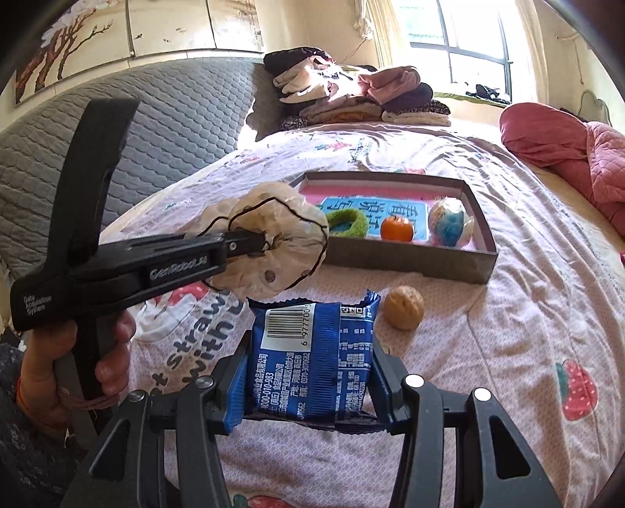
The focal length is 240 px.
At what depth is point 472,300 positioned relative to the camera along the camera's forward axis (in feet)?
0.601

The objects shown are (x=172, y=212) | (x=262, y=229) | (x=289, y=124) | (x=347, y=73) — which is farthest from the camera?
(x=347, y=73)

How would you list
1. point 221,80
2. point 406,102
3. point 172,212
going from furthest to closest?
point 406,102
point 221,80
point 172,212

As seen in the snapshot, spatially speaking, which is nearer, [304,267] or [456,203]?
[304,267]

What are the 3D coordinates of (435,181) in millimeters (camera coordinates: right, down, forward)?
(215, -159, 350)

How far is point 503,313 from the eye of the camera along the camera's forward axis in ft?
0.530

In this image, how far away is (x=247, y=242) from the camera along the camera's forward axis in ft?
0.524

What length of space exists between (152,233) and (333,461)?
19.35 inches

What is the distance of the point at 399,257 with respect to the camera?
0.222 metres

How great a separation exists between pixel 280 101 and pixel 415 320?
152.2cm

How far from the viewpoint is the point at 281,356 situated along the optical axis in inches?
3.62

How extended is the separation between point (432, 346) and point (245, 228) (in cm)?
16.7

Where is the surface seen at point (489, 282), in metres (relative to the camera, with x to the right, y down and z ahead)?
(0.183, 0.009, 0.196)

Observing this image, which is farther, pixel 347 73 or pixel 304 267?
pixel 347 73

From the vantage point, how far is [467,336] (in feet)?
0.521

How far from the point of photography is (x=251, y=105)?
1.035 m

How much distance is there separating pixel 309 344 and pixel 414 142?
740 mm

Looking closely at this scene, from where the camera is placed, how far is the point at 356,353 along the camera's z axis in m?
0.089

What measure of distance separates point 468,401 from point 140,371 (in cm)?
26.5

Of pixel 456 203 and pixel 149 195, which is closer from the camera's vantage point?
pixel 456 203

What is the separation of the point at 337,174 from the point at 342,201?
0.082 metres

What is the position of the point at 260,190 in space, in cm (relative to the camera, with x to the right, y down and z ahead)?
(-3.7, -6.2, 16.8)

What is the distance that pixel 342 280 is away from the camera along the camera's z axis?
0.763 ft
